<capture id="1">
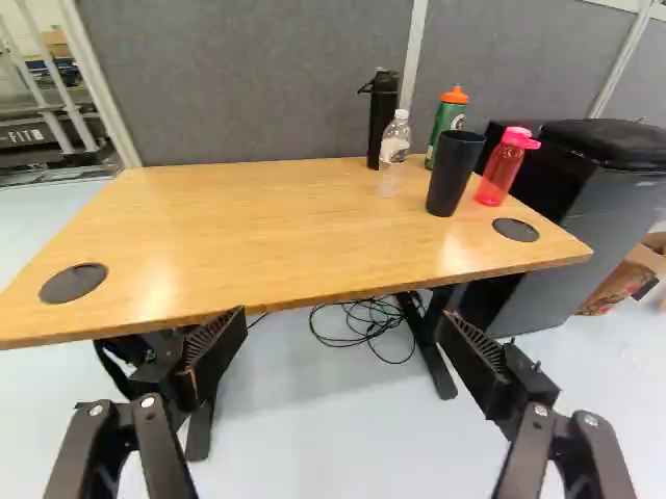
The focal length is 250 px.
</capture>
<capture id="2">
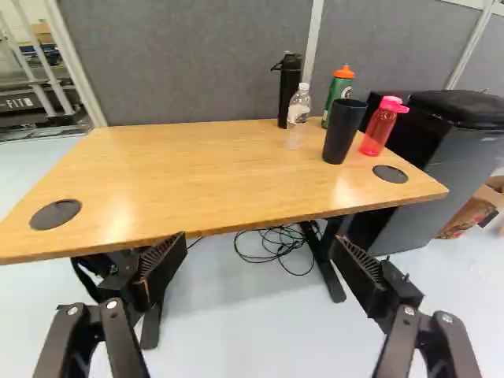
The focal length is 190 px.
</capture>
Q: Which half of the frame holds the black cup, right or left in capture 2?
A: Right.
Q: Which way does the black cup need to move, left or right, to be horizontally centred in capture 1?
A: Left.
